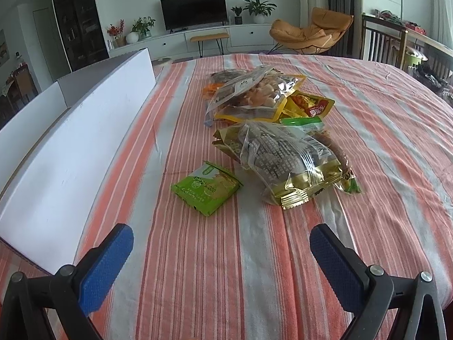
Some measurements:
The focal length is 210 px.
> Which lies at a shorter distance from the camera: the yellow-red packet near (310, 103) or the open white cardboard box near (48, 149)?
It's the open white cardboard box.
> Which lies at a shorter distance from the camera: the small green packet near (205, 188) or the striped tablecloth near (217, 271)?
It's the striped tablecloth.
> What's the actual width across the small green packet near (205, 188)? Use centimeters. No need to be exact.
5 cm
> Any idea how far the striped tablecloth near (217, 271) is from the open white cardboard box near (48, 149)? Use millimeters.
roughly 189 mm
